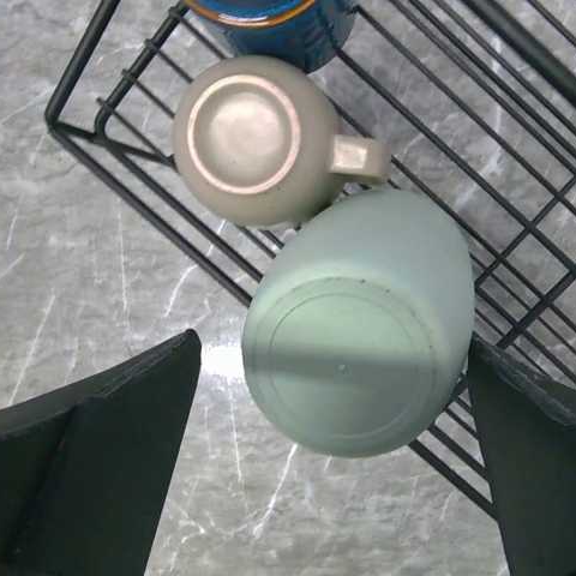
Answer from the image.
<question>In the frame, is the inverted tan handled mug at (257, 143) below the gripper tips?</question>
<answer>No.</answer>
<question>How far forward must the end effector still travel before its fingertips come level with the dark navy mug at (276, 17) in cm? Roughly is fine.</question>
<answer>9 cm along the approach axis.</answer>
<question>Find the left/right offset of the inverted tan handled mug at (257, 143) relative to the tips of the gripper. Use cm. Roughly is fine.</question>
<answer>For the inverted tan handled mug at (257, 143): 3 cm to the left.</answer>
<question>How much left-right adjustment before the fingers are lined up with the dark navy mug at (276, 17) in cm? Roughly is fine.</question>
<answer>Estimate: 2 cm to the left.</answer>
